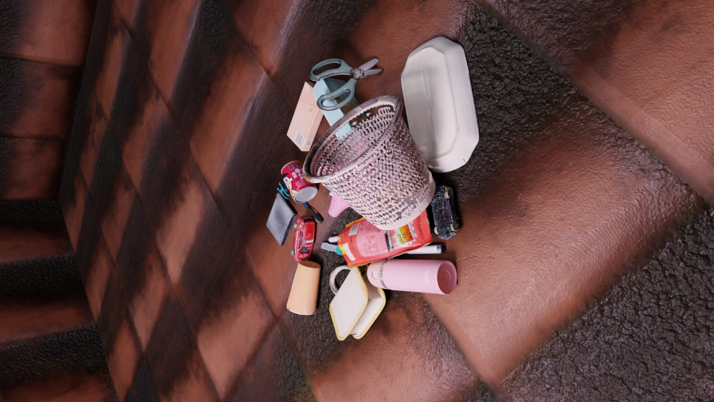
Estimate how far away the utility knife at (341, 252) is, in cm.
122.5
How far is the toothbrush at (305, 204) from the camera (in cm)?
135.1
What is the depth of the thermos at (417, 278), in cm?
105.3
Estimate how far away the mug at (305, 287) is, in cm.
131.3
